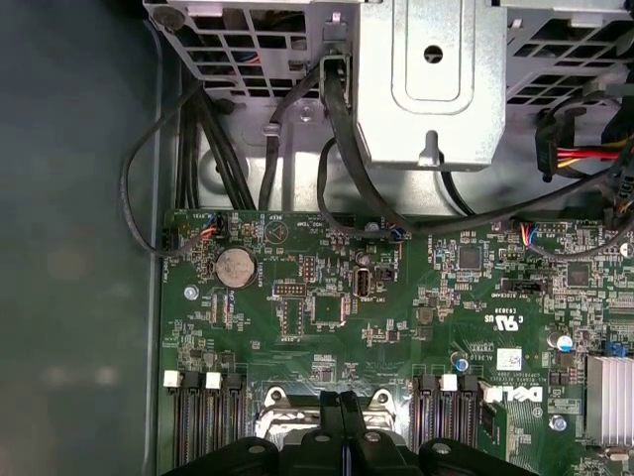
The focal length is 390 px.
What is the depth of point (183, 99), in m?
0.192
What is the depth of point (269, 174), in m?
0.221
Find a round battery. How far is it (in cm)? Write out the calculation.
Position in the image: (236, 266)
Edges: (225, 250), (248, 285)
Span in pixels = √((248 − 225)² + (285 − 250)²) = 42 px
Physical span ≈ 2.1 cm
Depth = focal length × physical span ÷ span in pixels = 390 × 2.1 ÷ 42 = 19.5 cm
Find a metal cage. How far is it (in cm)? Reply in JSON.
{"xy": [430, 79], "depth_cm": 12.6}
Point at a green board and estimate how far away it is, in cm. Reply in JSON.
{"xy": [327, 326], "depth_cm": 20.6}
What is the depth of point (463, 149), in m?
0.126
